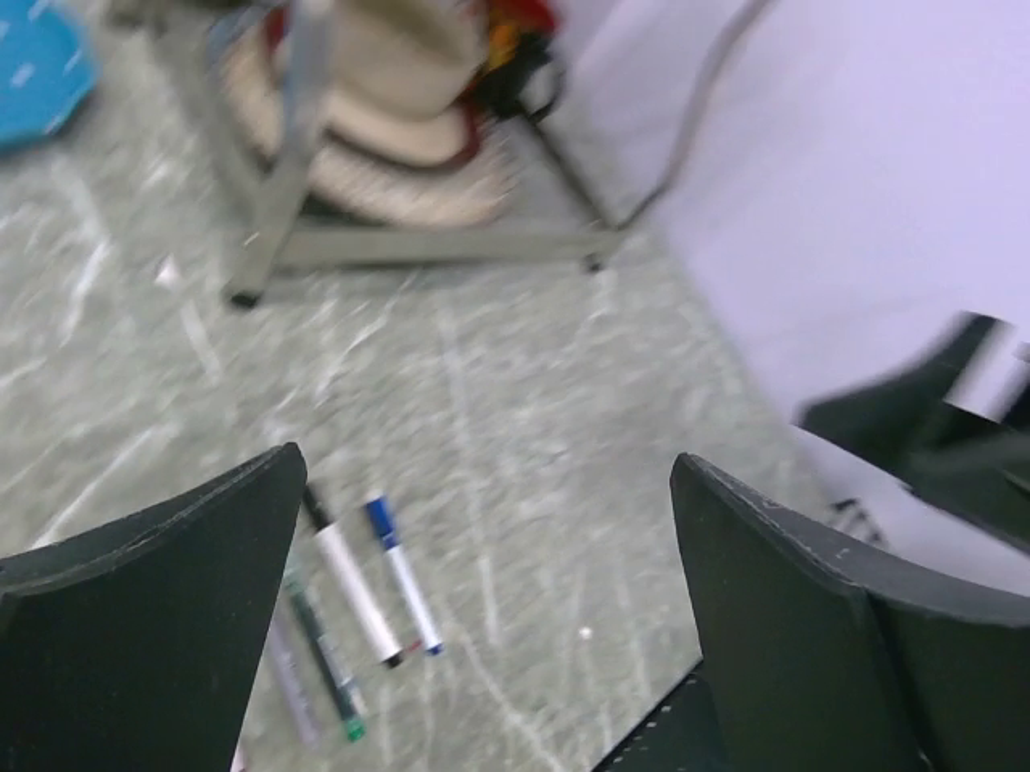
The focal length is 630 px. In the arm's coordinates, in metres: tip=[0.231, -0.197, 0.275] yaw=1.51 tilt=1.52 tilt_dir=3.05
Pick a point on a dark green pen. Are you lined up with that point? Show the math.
Dark green pen: at (338, 684)
Where the gripper would land if lowered vertically: (228, 667)
Gap right in the image ≈ 0.059 m
Gap up in the image ≈ -0.002 m
Image right, in the arm's axes = (cos(yaw), sin(yaw)) = (cos(1.51), sin(1.51)) = (0.061, 0.998)
Image up, in the arm's axes = (-sin(yaw), cos(yaw)) = (-0.998, 0.061)
Move = gap right * image right + gap up * image up = 0.059 * (0.061, 0.998) + (-0.002) * (-0.998, 0.061) = (0.006, 0.059) m
New position = tip + move = (0.231, -0.197) + (0.006, 0.059) = (0.237, -0.138) m
Distance to move = sqrt(0.006^2 + 0.059^2) = 0.059 m
Lined up (within 0.02 m)? 0.059 >= 0.02, so no
